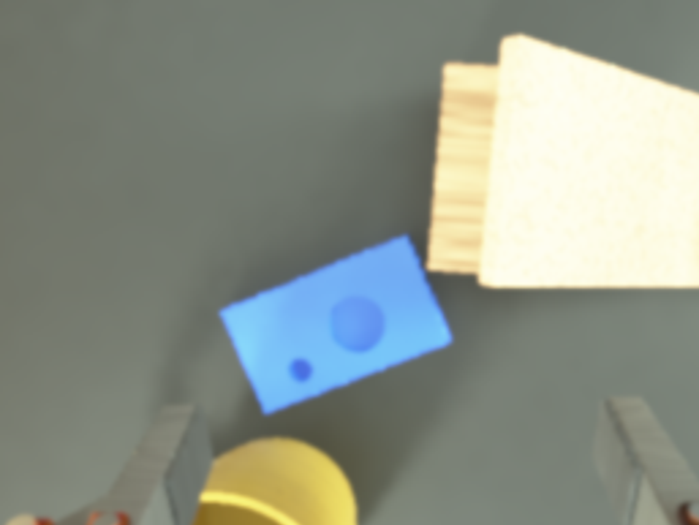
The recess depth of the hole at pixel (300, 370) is 0.6 cm.
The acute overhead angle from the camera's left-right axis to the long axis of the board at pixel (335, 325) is 23 degrees.
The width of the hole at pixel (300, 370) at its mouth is 0.9 cm.
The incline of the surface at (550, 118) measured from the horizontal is 42 degrees.
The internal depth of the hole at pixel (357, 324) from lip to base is 0.6 cm.
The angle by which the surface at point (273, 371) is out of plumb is 89 degrees.
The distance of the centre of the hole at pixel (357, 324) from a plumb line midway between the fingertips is 2.6 cm.
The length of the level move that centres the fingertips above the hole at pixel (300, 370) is 4.3 cm.
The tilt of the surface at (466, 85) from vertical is 90 degrees.
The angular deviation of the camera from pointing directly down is 10 degrees.
